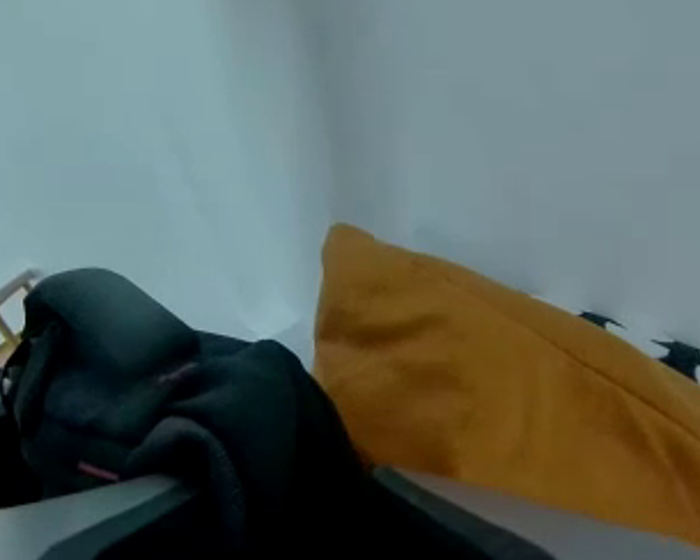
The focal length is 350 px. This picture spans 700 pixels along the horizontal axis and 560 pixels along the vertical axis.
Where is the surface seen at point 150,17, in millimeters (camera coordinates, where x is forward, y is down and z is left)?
(561, -558, 394)

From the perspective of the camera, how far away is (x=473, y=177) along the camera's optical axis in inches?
11.07

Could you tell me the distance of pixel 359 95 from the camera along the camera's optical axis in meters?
0.33

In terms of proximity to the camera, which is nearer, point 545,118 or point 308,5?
point 545,118

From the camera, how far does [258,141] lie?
54.9cm

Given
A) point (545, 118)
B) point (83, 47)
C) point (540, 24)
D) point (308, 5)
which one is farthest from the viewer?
point (83, 47)

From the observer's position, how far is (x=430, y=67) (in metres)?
0.26

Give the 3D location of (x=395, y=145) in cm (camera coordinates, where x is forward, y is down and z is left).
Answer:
(33.2, -13.1, -4.6)

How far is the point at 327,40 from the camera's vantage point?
0.32 m

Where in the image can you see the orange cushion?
(577, 393)

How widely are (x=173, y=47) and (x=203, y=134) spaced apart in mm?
190

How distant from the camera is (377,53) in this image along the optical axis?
29.1 centimetres

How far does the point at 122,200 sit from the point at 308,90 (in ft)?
2.06

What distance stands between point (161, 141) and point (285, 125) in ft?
1.65

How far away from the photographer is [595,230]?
0.22 metres

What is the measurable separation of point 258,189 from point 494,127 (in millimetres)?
493

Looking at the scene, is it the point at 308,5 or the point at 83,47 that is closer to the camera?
the point at 308,5

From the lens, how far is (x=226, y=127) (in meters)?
0.60
